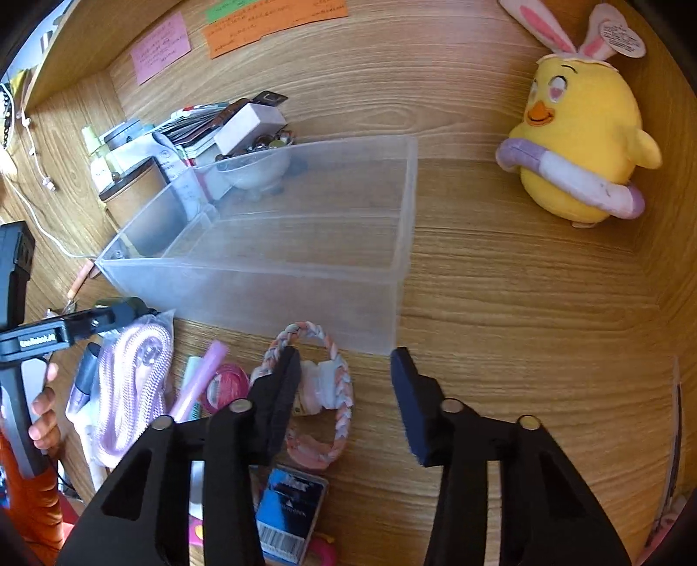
depth of the small white bottle located at [323, 383]
Measure in m. Return JSON. Answer: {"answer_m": 0.121}
Estimate the camera's range to the spot at pixel [399, 504]. Measure in m. Return JSON. Answer: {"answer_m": 0.096}
Is the pink pen located at [196, 383] less than 0.08 meters from the camera? Return JSON. Answer: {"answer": false}
I'm trying to figure out if the spot at pixel [321, 235] or the blue staple box located at [290, 514] is closer to the camera. Which? Return JSON. Answer: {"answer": "blue staple box located at [290, 514]"}
